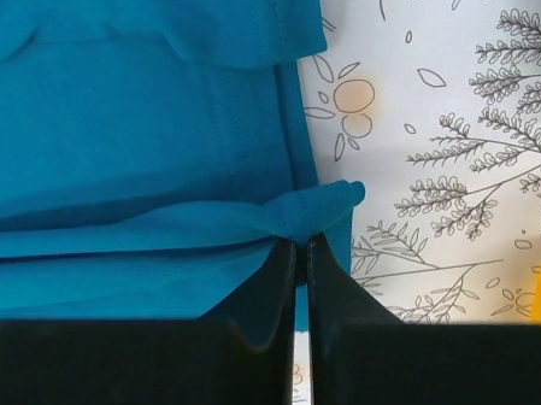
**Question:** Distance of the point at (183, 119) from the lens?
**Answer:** 155 mm

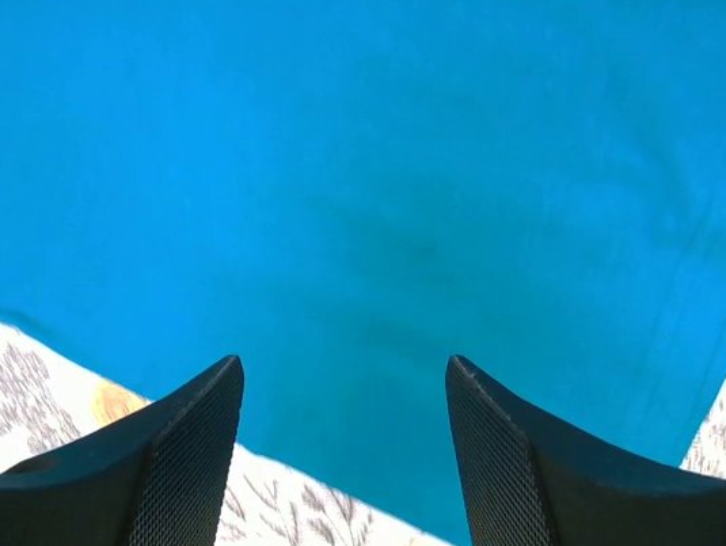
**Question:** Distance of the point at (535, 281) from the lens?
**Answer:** 209 mm

